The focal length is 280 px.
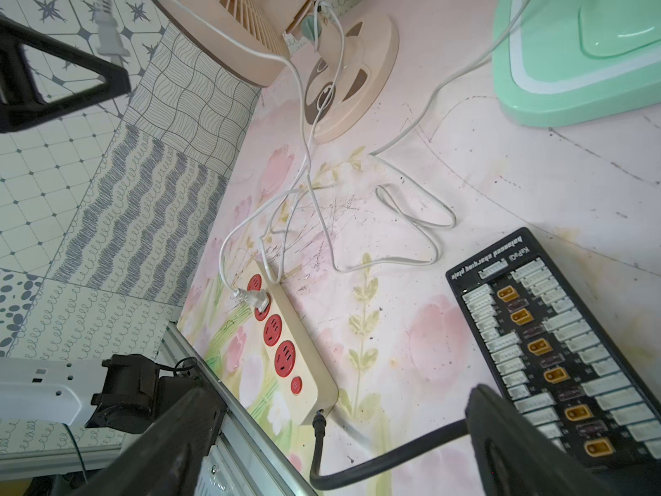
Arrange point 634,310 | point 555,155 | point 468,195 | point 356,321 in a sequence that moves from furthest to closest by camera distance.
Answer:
point 356,321
point 468,195
point 555,155
point 634,310

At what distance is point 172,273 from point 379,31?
0.689 m

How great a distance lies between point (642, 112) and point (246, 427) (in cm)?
49.3

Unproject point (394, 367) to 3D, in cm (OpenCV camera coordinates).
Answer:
(5.9, 10.3, 25.8)

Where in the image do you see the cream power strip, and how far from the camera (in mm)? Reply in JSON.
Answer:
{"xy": [286, 338], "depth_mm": 337}

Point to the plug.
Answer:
(108, 40)

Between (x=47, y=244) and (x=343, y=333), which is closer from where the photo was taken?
(x=343, y=333)

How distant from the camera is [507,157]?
243 millimetres

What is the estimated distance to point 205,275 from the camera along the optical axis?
2.201 ft

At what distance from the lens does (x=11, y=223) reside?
54.8 centimetres

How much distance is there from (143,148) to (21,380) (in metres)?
0.505

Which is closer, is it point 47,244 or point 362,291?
point 362,291

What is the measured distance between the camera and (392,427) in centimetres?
24.4

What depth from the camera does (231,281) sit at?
0.557 metres

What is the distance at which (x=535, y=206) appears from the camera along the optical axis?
0.215 m

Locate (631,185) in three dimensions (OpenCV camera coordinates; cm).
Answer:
(19.9, -3.8, 17.8)

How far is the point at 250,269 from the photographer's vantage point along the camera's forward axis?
455 mm

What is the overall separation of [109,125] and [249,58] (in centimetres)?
49.3

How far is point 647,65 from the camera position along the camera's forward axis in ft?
0.571

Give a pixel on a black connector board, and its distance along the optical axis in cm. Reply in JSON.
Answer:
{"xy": [566, 366], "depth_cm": 16.4}
